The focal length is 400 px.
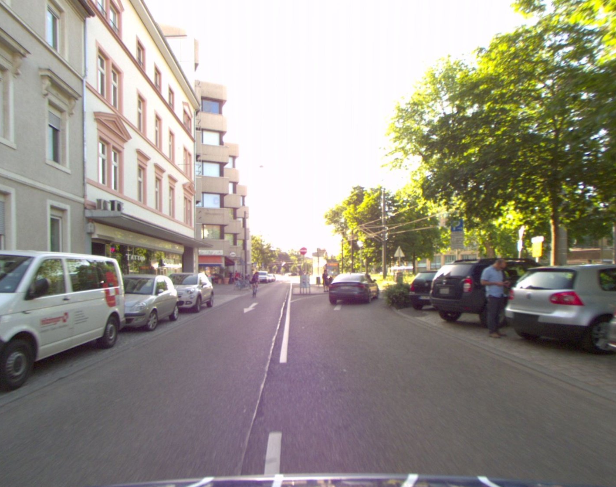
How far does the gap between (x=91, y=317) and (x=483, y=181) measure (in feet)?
32.3

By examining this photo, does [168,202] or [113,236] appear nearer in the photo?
[113,236]

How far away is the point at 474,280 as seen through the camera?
962 cm

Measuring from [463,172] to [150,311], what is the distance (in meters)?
9.79

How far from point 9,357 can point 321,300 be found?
1719 cm

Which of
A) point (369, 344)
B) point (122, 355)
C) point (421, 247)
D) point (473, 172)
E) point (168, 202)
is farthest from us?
point (421, 247)

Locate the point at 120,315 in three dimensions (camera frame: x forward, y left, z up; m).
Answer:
(8.39, 4.20, -1.59)

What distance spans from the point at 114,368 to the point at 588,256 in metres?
62.9

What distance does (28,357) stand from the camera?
17.3 feet

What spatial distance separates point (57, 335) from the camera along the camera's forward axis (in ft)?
19.4

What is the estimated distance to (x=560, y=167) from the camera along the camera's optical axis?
1135 cm

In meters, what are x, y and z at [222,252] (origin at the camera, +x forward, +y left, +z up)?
(48.83, 10.82, -1.23)

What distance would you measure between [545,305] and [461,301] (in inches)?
107

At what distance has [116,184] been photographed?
18.6 m

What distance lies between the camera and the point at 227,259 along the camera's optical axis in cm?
5240

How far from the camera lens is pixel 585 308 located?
6541 mm

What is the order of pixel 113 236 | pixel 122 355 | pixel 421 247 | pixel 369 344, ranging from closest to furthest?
pixel 122 355 < pixel 369 344 < pixel 113 236 < pixel 421 247

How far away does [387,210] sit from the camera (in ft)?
179

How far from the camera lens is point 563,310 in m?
6.70

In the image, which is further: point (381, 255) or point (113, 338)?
point (381, 255)

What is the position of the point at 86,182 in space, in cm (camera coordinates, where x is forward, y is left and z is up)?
(1523, 880, 239)

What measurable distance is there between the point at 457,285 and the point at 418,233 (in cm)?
4512
